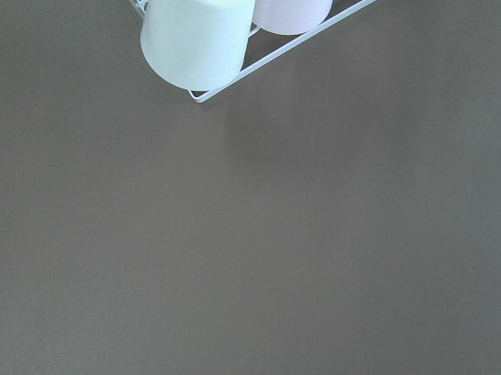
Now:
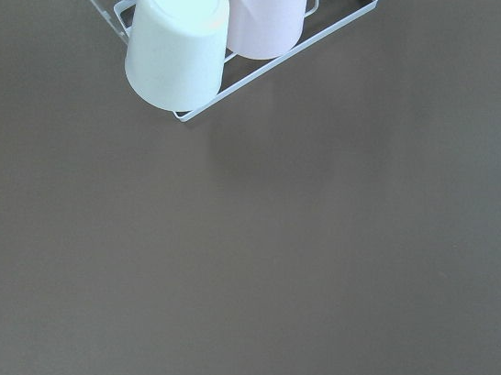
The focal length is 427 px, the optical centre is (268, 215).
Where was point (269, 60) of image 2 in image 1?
[296, 36]
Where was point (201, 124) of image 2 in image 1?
[218, 105]
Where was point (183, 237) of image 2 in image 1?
[198, 224]
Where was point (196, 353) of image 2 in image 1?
[210, 345]
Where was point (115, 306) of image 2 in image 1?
[126, 295]
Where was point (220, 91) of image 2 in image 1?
[242, 69]
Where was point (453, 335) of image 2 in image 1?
[481, 333]
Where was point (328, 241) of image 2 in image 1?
[352, 232]
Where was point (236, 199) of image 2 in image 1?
[255, 185]
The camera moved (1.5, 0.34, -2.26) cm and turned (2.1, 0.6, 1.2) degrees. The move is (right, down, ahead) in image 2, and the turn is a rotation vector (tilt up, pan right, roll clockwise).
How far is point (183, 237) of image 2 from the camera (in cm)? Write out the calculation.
In image 1: (198, 224)
Lens distortion: small
Without the rotation = (198, 224) rotated by (-2.1, -0.6, -1.2) degrees = (194, 241)
Disparity in x = 194 − 183 = 11 px
Pixels from centre = 194 − 268 = -74 px
Depth = (focal length × move right − pixels from centre × move ahead) ÷ disparity = (427 × 1.5 − (-74) × (-2.26)) ÷ 11 = (640.5 − 167.24) ÷ 11 = 473.26 ÷ 11 = 43.0 cm
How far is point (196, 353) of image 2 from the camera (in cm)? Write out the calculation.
In image 1: (210, 345)
Lens distortion: small
Without the rotation = (210, 345) rotated by (-2.1, -0.6, -1.2) degrees = (208, 364)
Disparity in x = 208 − 196 = 12 px
Pixels from centre = 208 − 268 = -60 px
Depth = (focal length × move right − pixels from centre × move ahead) ÷ disparity = (427 × 1.5 − (-60) × (-2.26)) ÷ 12 = (640.5 − 135.6) ÷ 12 = 504.9 ÷ 12 = 42.1 cm
